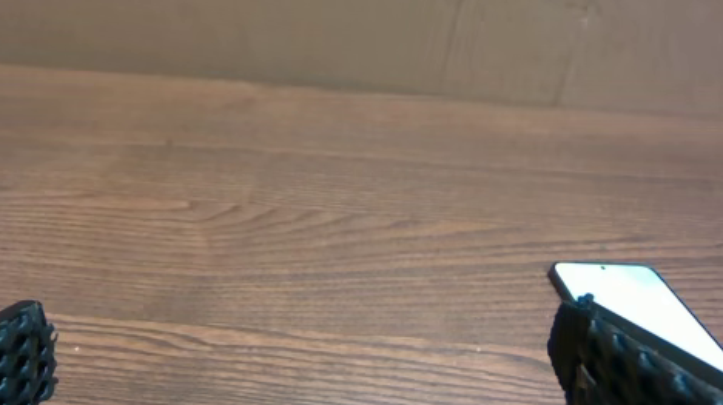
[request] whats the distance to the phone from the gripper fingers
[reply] Around 340 mm, I'd say.
